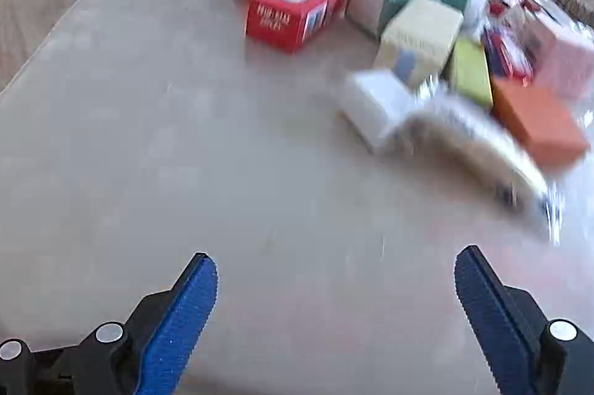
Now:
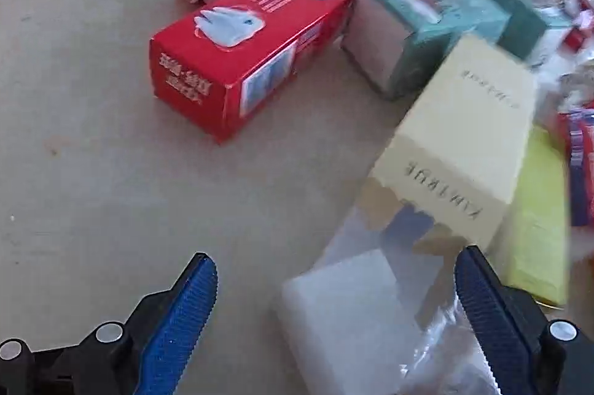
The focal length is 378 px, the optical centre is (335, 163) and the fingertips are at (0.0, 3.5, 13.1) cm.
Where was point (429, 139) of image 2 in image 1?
[402, 27]
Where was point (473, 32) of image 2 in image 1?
out of view
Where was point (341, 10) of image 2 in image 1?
out of view
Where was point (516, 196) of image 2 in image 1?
[454, 49]
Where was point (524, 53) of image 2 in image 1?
[457, 7]
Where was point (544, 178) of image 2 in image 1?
[473, 54]
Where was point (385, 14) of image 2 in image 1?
out of view
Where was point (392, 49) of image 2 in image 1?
[376, 7]
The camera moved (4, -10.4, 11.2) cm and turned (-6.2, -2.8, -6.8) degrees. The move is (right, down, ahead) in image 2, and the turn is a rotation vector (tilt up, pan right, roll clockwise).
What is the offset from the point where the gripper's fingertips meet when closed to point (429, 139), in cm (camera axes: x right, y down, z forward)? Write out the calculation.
In image 1: (402, 27)
Lens distortion: too large to triangulate
Depth ≈ 11.6 cm
Right of the camera = (x - centre x) * depth / focal length = (429 - 335) * 11.6 / 378 = 2.9 cm
Down from the camera = (y - centre y) * depth / focal length = (139 - 163) * 11.6 / 378 = -0.7 cm
From the fingertips = (right, down, depth) - fingertips = (2.9, -0.7, 11.6) - (0.0, 3.5, 13.1) = (2.9, -4.2, -1.5) cm
Would the fingertips close on that exact spot? no
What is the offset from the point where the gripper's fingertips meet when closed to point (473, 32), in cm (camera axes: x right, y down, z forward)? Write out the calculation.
In image 1: out of view, so can't triangulate
Depth ≈ 16.8 cm
Right of the camera ≈ 6.7 cm
Down from the camera ≈ -6.4 cm
From the fingertips = (right, down, depth) - fingertips = (6.7, -6.4, 16.8) - (0.0, 3.5, 13.1) = (6.7, -9.9, 3.7) cm
Would the fingertips close on that exact spot? no
